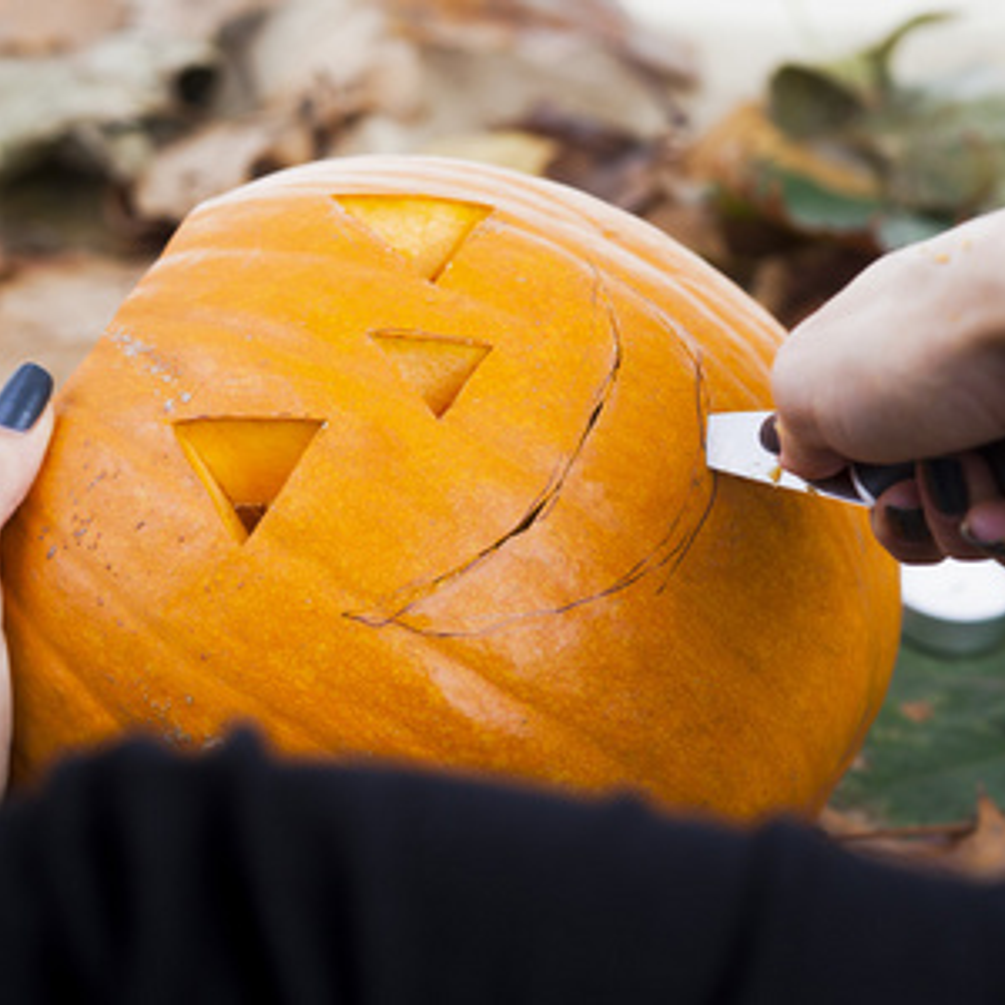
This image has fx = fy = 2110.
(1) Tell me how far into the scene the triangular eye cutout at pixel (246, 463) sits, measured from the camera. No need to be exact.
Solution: 65 cm
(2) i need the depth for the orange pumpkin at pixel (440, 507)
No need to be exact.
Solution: 63 cm
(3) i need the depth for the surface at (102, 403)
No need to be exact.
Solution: 65 cm
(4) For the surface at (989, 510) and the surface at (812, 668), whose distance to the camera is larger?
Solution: The surface at (812, 668)
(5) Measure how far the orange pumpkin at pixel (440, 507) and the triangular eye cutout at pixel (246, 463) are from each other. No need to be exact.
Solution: 7 cm
